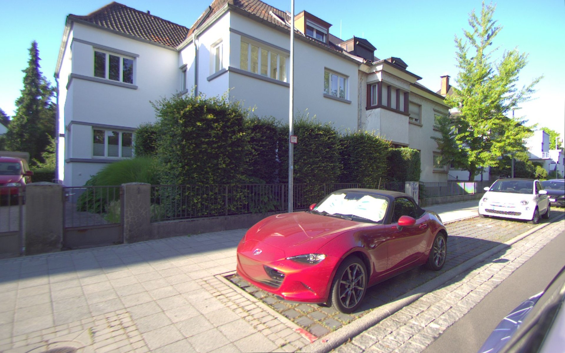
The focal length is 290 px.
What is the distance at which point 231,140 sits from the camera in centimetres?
714

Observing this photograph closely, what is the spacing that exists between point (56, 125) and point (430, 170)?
24575 mm

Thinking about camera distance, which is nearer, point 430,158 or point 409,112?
point 409,112

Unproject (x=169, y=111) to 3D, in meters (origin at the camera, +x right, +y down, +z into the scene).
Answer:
(-2.44, -1.34, 6.56)

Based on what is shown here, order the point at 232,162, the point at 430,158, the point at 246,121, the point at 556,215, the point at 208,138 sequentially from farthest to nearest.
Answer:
the point at 430,158
the point at 556,215
the point at 246,121
the point at 232,162
the point at 208,138

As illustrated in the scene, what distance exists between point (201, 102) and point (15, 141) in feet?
118

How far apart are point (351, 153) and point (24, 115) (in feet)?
122

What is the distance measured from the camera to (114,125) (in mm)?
12186

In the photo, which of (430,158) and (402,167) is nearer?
(402,167)

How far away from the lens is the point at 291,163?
30.0 feet

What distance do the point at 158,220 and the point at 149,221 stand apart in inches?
7.8

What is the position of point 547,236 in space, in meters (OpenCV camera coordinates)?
(6.89, 1.56, 7.50)

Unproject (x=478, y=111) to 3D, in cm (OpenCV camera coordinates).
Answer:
(1297, -385, 1896)

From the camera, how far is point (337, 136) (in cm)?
1139

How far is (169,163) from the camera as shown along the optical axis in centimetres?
624

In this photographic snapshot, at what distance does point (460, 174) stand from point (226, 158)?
33807 millimetres

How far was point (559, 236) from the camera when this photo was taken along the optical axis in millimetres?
7403

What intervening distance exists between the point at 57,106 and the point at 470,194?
2548cm

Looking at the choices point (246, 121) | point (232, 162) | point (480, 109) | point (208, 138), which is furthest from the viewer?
point (480, 109)

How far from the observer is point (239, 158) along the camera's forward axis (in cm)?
731

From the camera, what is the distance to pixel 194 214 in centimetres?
672

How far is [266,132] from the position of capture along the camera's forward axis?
9.09 meters

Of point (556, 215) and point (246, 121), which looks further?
point (556, 215)
